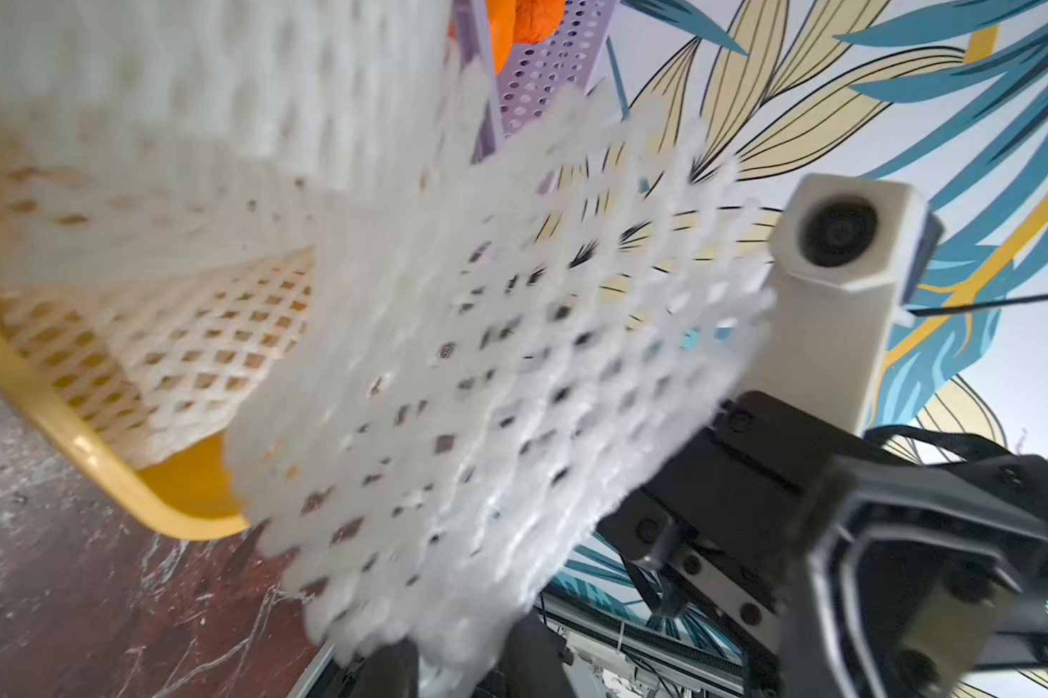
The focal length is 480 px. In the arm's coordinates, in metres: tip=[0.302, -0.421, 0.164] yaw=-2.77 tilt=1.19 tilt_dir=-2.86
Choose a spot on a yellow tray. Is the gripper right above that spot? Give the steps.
Yellow tray: pixel (180, 498)
Spot straight below the gripper: (145, 478)
Gap right in the image ≈ 0.004 m
Gap up in the image ≈ -0.009 m
Image right, in the arm's axes = (cos(yaw), sin(yaw)) = (cos(-2.77), sin(-2.77)) = (-0.932, -0.363)
Image up, in the arm's axes = (-sin(yaw), cos(yaw)) = (0.363, -0.932)
Move = gap right × image right + gap up × image up = 0.004 × (-0.932, -0.363) + (-0.009) × (0.363, -0.932) = (-0.007, 0.007) m
Goal = tip + move = (0.302, -0.421) + (-0.007, 0.007) = (0.295, -0.414) m
Distance to move = √((-0.007)² + 0.007²) = 0.010 m
Lined up (within 0.02 m)? 0.010 < 0.02, so yes
